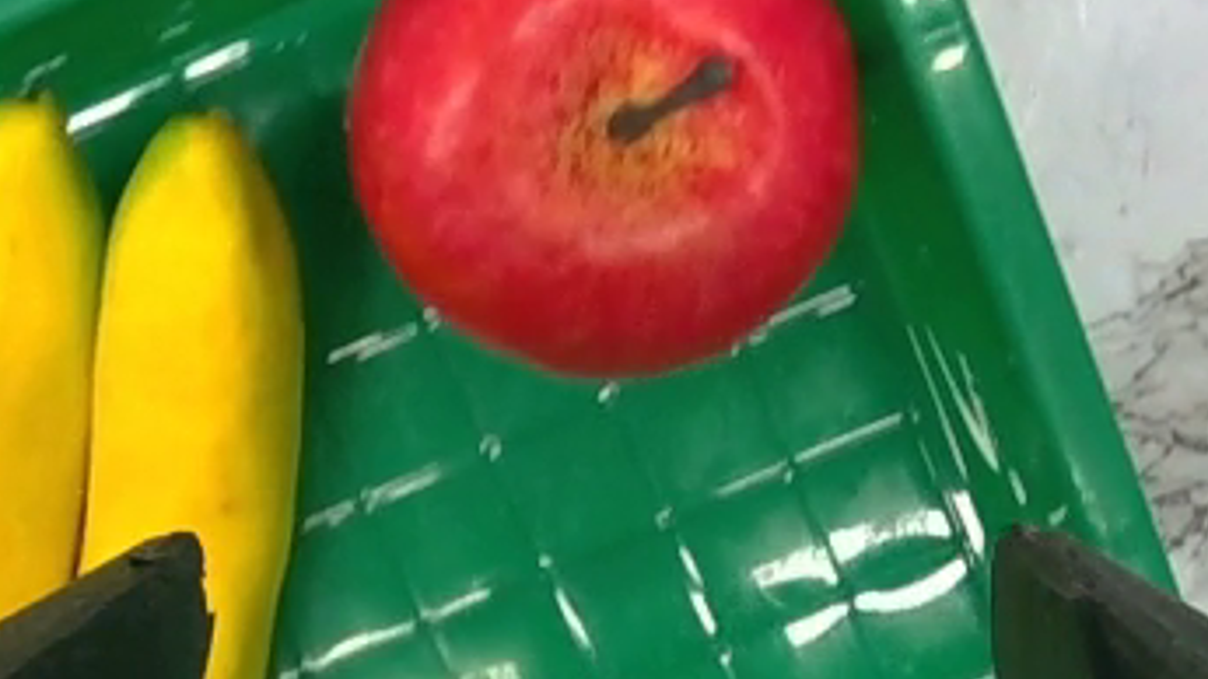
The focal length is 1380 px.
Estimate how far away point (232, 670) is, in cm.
23.9
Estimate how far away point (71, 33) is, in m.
0.201
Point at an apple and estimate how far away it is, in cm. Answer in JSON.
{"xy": [604, 82], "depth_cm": 18.6}
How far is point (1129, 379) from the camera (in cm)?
26.9
